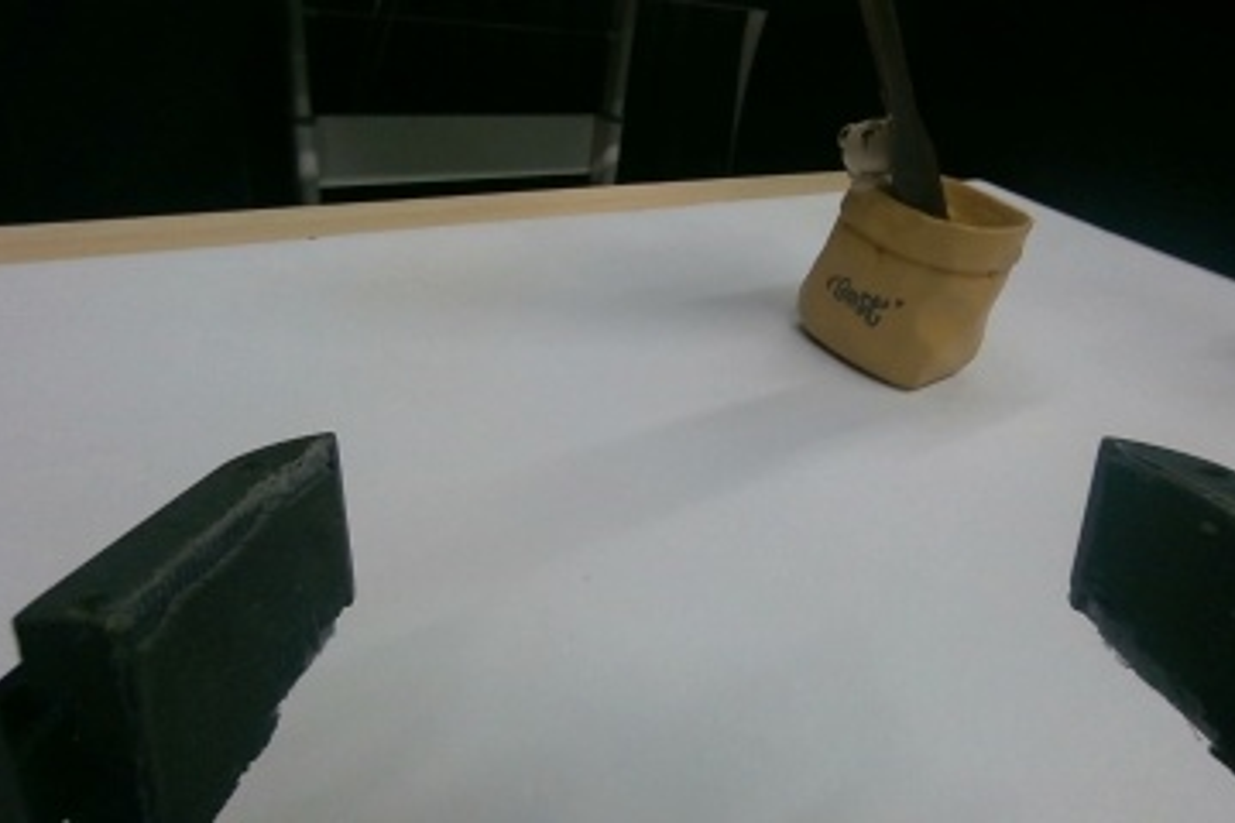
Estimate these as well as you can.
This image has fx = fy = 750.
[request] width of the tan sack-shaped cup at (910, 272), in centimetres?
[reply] about 7.6cm
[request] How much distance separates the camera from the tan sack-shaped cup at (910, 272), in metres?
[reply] about 0.306m
